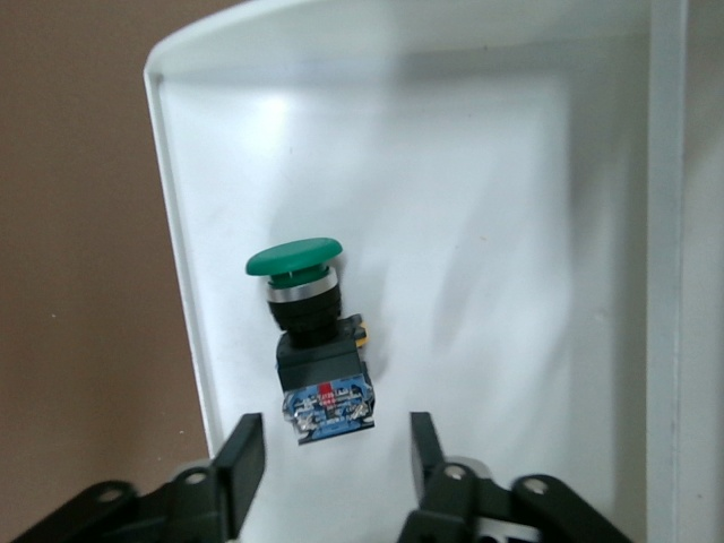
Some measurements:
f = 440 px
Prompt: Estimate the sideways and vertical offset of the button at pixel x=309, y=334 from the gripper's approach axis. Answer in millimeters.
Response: 17 millimeters left, 20 millimeters up

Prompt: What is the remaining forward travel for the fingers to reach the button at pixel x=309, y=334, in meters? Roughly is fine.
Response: 0.07 meters

